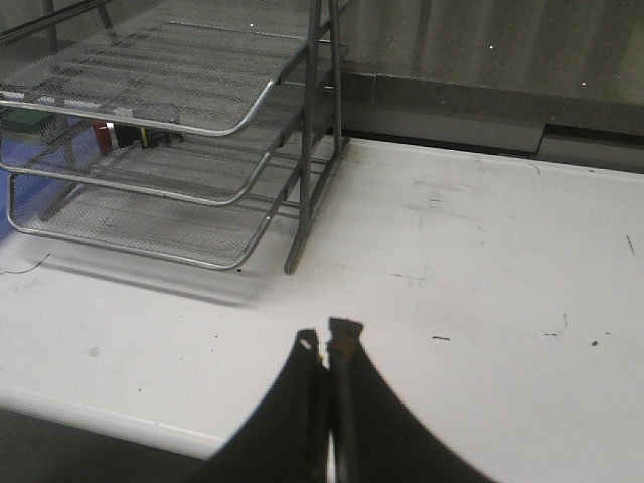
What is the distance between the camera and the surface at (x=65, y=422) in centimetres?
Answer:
36.4 cm
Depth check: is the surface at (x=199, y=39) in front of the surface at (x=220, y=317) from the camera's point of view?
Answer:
No
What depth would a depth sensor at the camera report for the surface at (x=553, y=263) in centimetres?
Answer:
50.4 cm
